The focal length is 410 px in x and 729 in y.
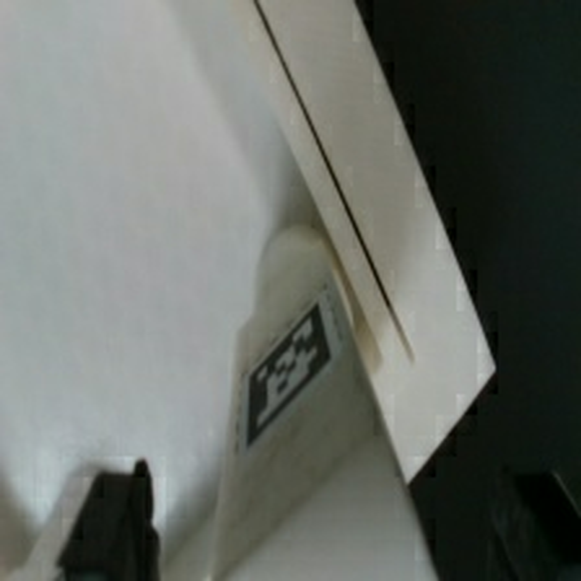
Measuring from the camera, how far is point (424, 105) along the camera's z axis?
14.6 cm

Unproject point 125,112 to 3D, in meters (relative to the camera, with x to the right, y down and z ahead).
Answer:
(-0.057, -0.033, 0.138)

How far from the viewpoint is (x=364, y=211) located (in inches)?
4.85

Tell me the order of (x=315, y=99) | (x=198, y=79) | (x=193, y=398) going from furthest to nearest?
(x=193, y=398)
(x=198, y=79)
(x=315, y=99)

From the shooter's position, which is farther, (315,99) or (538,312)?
(538,312)

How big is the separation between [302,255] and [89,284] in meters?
0.078

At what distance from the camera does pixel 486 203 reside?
0.507 feet

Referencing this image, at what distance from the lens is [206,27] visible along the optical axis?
0.135 meters

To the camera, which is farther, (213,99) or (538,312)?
(538,312)

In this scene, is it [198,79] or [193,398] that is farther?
[193,398]

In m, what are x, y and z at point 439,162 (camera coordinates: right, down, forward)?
(0.053, -0.025, 0.150)

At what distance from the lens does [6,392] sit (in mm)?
152

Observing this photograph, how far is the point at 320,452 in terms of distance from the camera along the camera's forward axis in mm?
70

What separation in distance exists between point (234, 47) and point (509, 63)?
97 mm

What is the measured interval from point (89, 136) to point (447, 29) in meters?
0.124

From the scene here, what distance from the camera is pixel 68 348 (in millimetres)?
151

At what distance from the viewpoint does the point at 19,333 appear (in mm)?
149

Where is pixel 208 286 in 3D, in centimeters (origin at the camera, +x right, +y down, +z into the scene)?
(-3.2, 0.0, 15.1)

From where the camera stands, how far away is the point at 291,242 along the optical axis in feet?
0.456

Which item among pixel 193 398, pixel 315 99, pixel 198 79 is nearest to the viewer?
pixel 315 99

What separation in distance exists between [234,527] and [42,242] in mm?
110

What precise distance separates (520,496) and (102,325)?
0.443 feet

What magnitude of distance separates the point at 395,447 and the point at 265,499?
7.8cm
